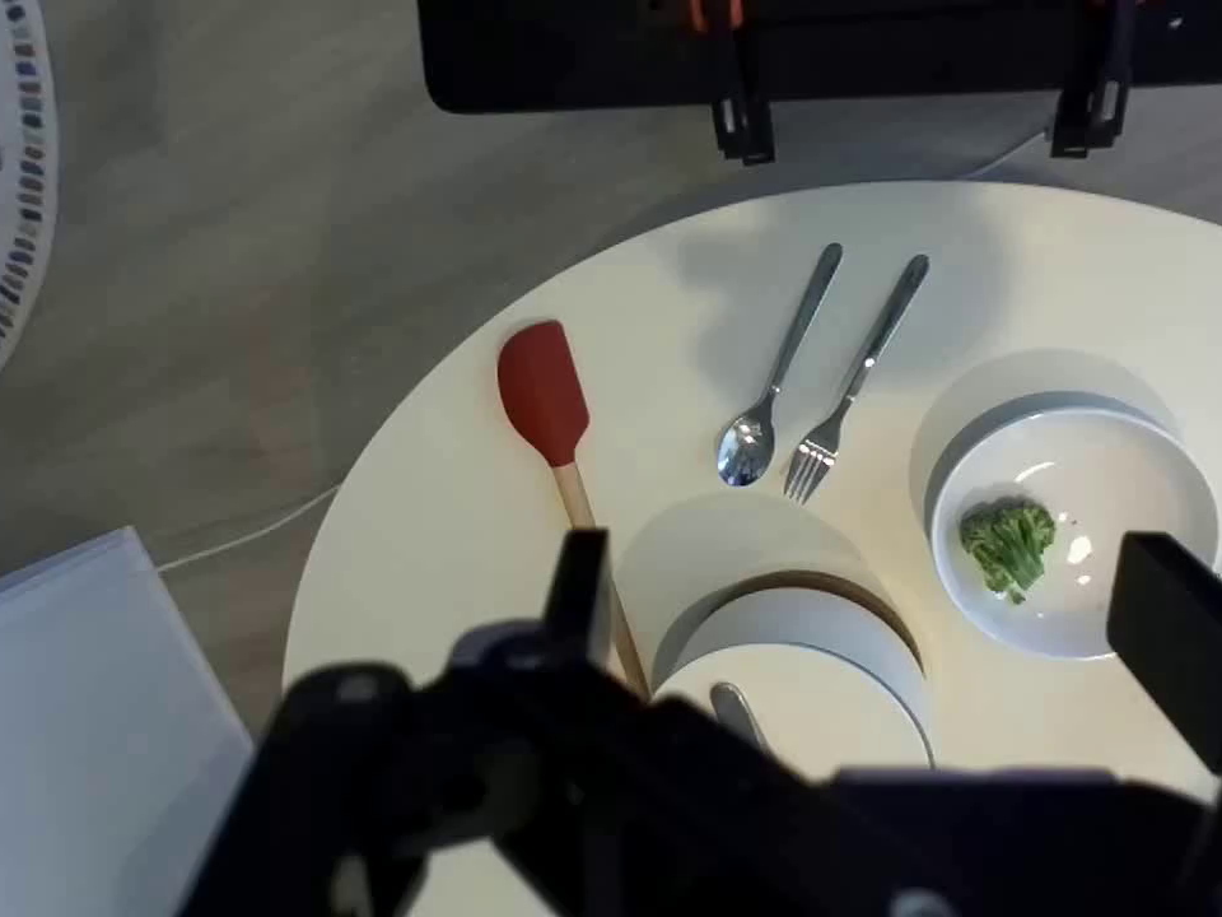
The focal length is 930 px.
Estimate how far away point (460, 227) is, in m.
1.45
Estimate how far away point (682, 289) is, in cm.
66.9
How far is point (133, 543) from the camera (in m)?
1.72
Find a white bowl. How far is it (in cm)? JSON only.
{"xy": [1081, 456], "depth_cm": 64.0}
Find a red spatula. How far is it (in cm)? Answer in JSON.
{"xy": [544, 403], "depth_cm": 68.9}
